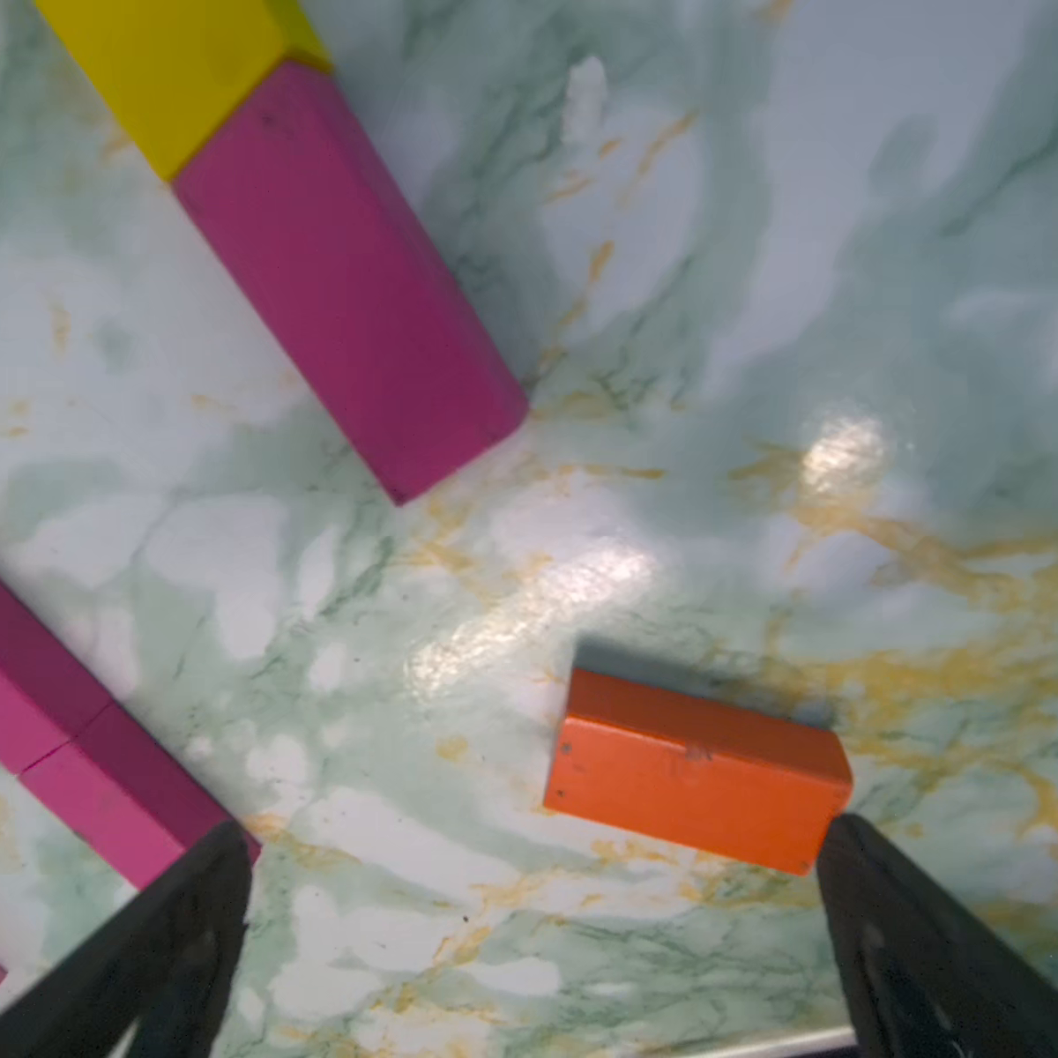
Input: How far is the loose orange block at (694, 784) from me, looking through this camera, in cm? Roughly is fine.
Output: That's 13 cm.
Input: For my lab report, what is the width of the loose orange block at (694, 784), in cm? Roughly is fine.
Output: I'd put it at 3 cm.
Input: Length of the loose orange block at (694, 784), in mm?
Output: It measures roughly 60 mm.
